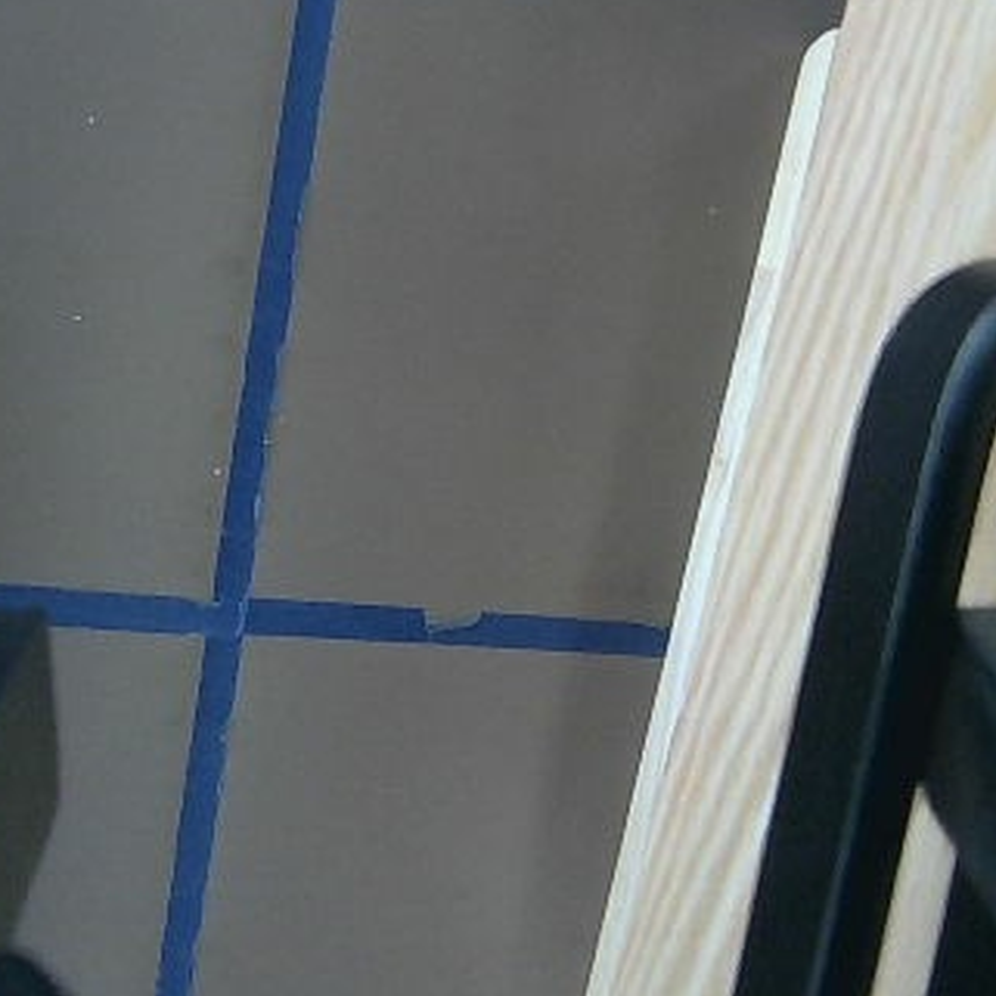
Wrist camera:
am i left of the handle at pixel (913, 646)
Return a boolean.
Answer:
true
